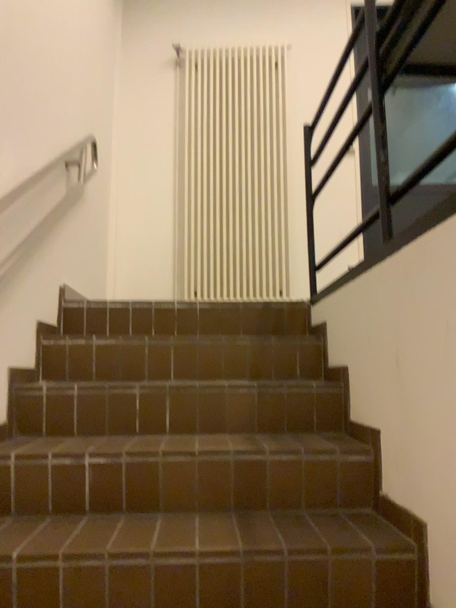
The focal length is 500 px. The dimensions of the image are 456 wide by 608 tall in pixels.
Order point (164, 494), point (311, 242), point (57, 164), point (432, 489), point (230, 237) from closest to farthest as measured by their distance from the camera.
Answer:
point (432, 489)
point (164, 494)
point (57, 164)
point (311, 242)
point (230, 237)

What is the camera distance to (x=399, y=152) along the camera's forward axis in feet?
12.6

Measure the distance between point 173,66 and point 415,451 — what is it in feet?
11.3

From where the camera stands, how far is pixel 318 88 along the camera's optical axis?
12.1 feet

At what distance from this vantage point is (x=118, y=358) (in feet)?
6.70

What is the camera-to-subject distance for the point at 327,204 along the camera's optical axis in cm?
338

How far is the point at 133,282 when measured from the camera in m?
3.56

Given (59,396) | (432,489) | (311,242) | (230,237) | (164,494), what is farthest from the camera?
(230,237)

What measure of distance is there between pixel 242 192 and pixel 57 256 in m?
1.63

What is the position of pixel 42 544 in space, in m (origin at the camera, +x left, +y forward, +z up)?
(0.43, 1.17, -0.58)

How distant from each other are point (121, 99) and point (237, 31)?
1.02 metres

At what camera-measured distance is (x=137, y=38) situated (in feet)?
12.6

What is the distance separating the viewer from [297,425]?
1.76 metres

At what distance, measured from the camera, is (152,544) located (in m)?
1.18

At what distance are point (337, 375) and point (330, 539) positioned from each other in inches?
28.2

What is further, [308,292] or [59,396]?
[308,292]

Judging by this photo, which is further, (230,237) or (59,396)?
(230,237)

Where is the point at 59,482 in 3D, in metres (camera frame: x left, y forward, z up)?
(0.48, 1.44, -0.53)

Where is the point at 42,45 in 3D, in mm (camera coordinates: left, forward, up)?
(766, 2088, 1049)

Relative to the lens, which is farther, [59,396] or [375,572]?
[59,396]

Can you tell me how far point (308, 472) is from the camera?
1474 mm

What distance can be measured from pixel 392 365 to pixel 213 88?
9.76ft

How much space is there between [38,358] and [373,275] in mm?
1301
